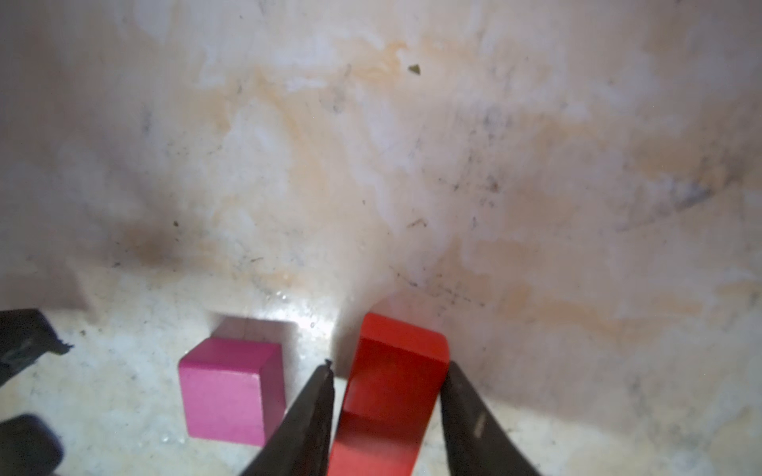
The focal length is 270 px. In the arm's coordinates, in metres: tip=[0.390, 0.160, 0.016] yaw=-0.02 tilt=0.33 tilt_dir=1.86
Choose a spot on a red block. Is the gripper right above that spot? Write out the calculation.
Red block: pixel (395, 413)
Spot straight below the gripper: (383, 387)
Gap right in the picture ≈ 0.005 m
Gap up in the picture ≈ -0.003 m
Picture right, in the arm's axes = (cos(yaw), sin(yaw)) = (cos(-0.02), sin(-0.02)) = (1.000, -0.020)
Picture up, in the arm's axes = (-sin(yaw), cos(yaw)) = (0.020, 1.000)
Move = gap right × picture right + gap up × picture up = 0.005 × (1.000, -0.020) + (-0.003) × (0.020, 1.000) = (0.005, -0.003) m
Target = tip + move = (0.390, 0.160) + (0.005, -0.003) = (0.395, 0.157) m
Length of the move = √(0.005² + (-0.003)²) = 0.006 m
Lined up (within 0.02 m)? 0.006 < 0.02, so yes
